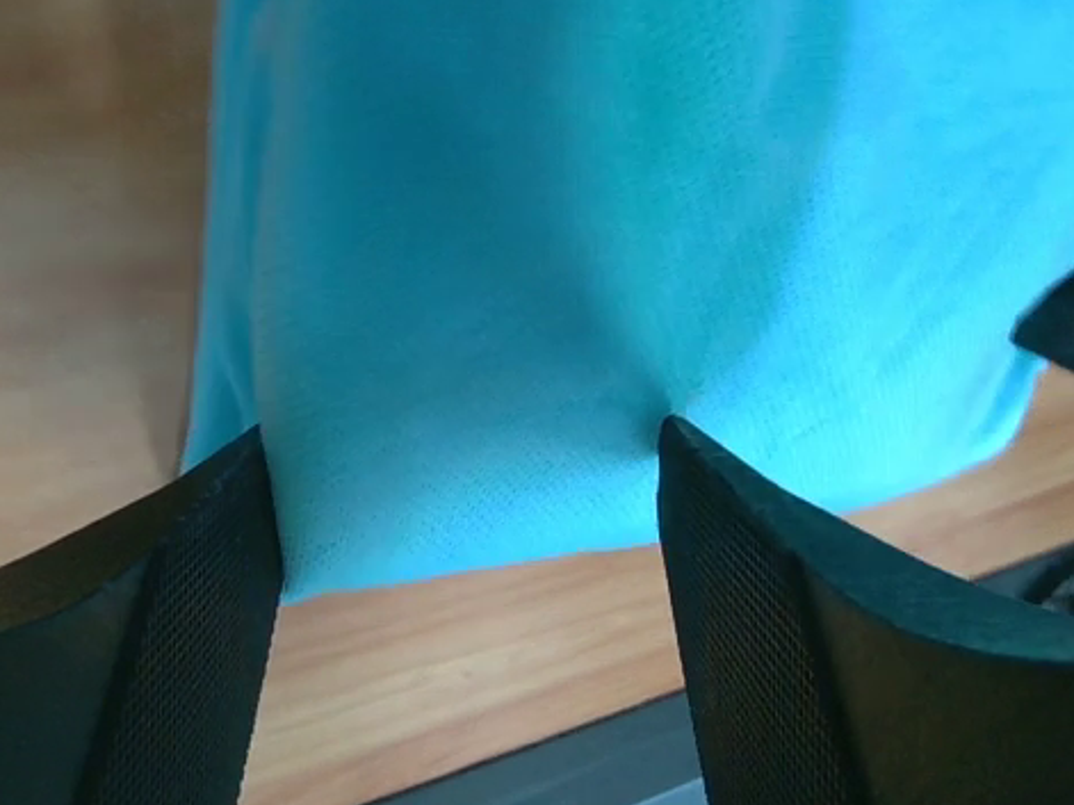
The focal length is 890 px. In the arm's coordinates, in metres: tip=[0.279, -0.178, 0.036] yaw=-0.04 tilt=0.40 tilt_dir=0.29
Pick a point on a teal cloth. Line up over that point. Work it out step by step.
Teal cloth: pixel (708, 96)
Spot straight below the gripper: (476, 443)
Gap right in the picture: about 0.038 m
Gap up in the picture: about 0.054 m
Picture right, in the arm's axes = (cos(yaw), sin(yaw)) = (cos(-0.04), sin(-0.04)) = (0.999, -0.040)
Picture up, in the arm's axes = (-sin(yaw), cos(yaw)) = (0.040, 0.999)
Move = gap right * picture right + gap up * picture up = 0.038 * (0.999, -0.040) + 0.054 * (0.040, 0.999) = (0.040, 0.052) m
Target = tip + move = (0.279, -0.178) + (0.040, 0.052) = (0.319, -0.126) m
Distance to move = sqrt(0.040^2 + 0.052^2) = 0.066 m
Lined up before moving (within 0.02 m)? 0.066 >= 0.02, so no
